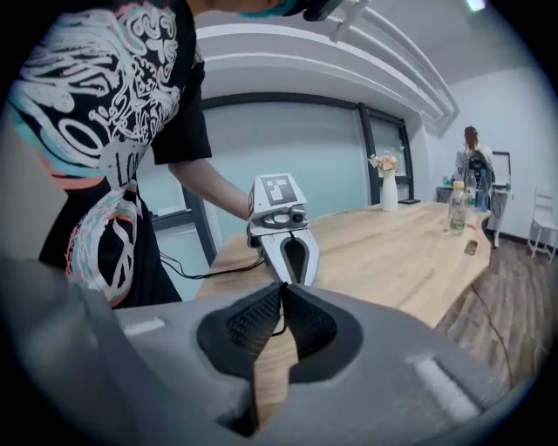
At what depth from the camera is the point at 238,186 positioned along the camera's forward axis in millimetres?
1015

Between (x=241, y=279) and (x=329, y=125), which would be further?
(x=329, y=125)

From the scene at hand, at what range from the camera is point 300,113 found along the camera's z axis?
1.002 m

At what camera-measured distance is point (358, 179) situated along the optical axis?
4.111ft

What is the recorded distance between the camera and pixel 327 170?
1156mm

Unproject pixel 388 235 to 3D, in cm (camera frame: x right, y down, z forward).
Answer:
(37.4, 5.5, 38.4)

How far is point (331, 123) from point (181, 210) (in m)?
1.567

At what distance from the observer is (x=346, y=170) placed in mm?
1201

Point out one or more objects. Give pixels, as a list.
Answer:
- bottle (455, 210)

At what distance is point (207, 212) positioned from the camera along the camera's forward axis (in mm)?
986

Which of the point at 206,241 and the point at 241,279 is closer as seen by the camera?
the point at 241,279

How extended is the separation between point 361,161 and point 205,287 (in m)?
1.620

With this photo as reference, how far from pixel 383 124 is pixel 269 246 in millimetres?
2099

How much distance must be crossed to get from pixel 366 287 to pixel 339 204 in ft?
3.790

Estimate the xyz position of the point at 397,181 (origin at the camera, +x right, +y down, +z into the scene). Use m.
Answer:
(1.526, -0.504, 1.369)

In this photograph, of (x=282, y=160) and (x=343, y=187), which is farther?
(x=343, y=187)

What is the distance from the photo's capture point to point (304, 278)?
172 mm

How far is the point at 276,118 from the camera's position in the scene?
3.188 ft
